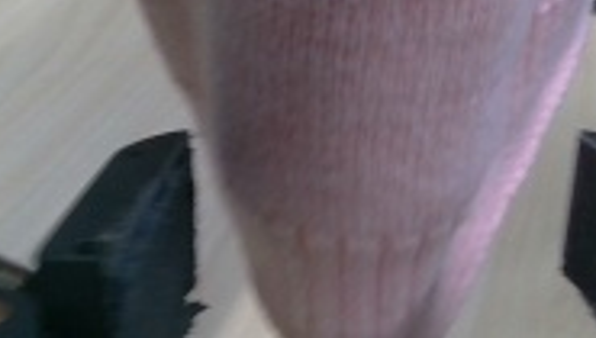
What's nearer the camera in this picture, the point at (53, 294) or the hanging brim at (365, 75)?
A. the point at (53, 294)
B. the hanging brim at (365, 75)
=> A. the point at (53, 294)
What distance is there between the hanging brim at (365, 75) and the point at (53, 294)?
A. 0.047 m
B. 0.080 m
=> A. 0.047 m
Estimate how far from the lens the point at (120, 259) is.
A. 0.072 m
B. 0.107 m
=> A. 0.072 m
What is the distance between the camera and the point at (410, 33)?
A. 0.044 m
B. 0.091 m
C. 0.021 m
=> B. 0.091 m
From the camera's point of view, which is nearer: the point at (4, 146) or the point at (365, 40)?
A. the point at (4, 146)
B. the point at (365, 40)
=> B. the point at (365, 40)
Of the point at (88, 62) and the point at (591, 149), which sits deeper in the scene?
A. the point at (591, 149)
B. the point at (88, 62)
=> B. the point at (88, 62)
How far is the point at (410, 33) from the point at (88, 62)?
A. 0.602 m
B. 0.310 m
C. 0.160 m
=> B. 0.310 m
